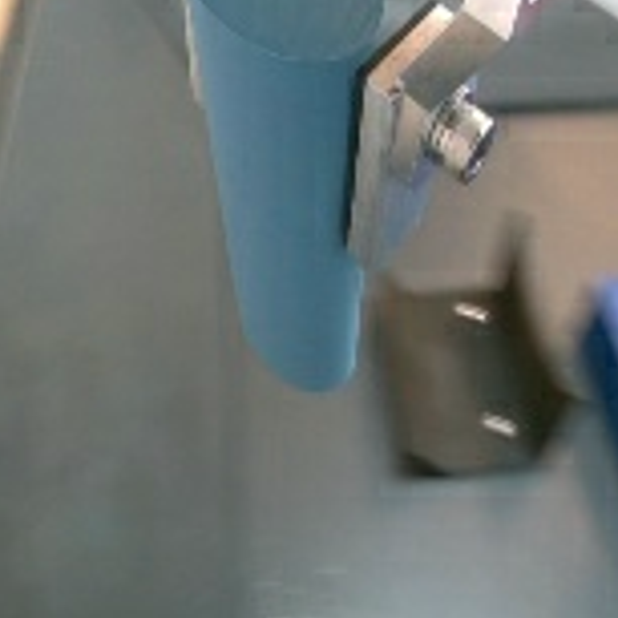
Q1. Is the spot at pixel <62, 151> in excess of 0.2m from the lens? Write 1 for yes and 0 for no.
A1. 1

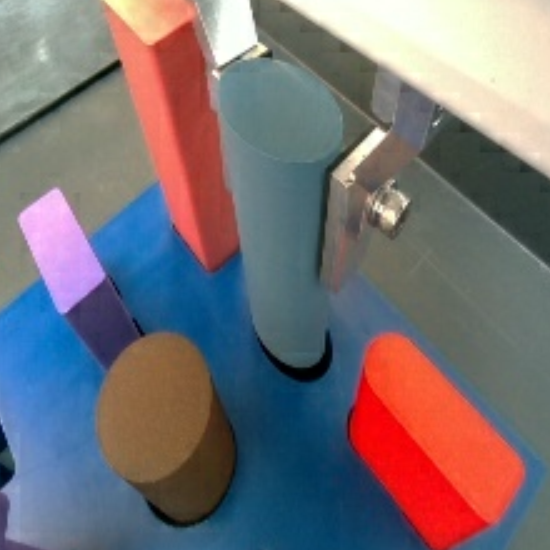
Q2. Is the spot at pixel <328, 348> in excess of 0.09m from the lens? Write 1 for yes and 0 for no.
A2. 1

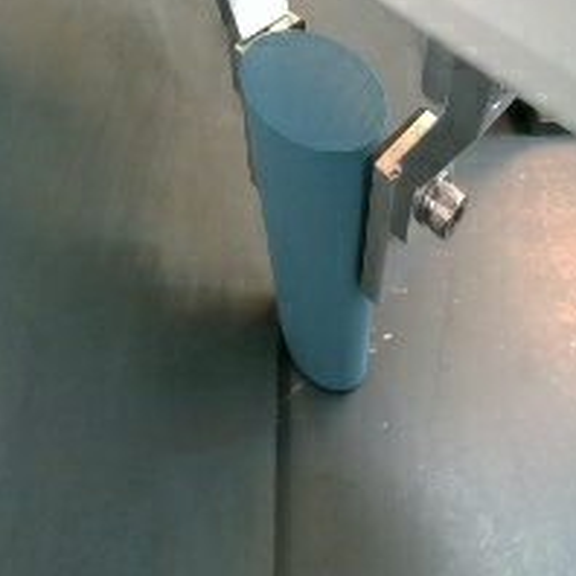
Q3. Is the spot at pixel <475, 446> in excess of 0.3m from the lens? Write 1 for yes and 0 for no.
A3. 0

